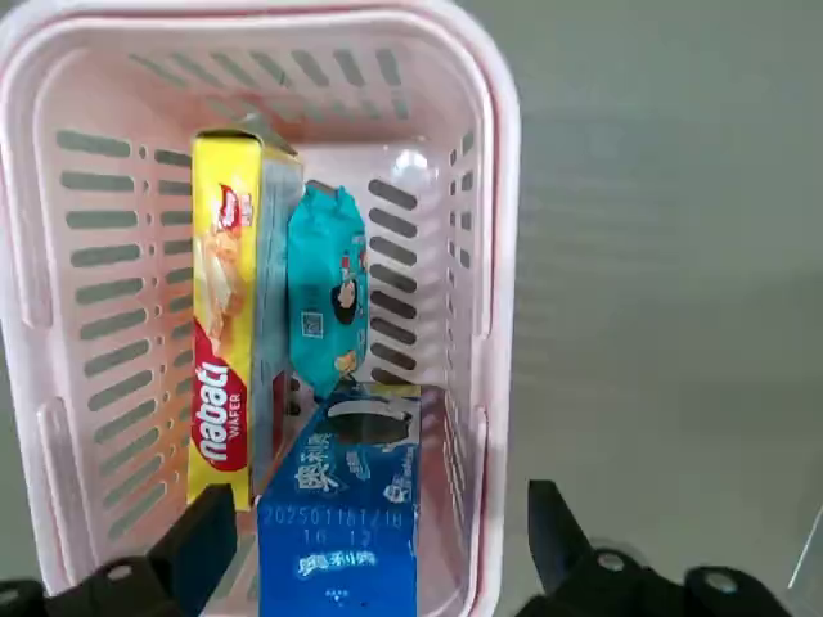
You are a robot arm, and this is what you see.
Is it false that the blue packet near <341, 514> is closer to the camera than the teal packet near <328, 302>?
no

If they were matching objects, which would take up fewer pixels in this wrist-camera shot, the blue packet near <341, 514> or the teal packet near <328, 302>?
the teal packet

